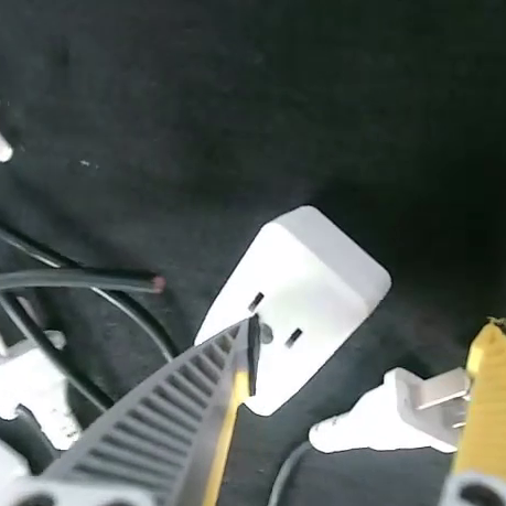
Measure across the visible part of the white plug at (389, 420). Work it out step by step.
True size ≈ 1.9 cm
Edges: (389, 372), (389, 449)
Size in pixels = 449 − 372 = 77 px
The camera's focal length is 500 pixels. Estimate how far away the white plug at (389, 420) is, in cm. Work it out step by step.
Distance = focal length × true size ÷ size in pixels = 500 × 1.9 ÷ 77 = 12.3 cm
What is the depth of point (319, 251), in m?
0.11
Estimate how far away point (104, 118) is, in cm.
13.2
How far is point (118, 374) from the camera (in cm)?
16.2
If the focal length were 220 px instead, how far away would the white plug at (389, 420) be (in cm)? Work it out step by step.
Distance = focal length × true size ÷ size in pixels = 220 × 1.9 ÷ 77 = 5.4 cm
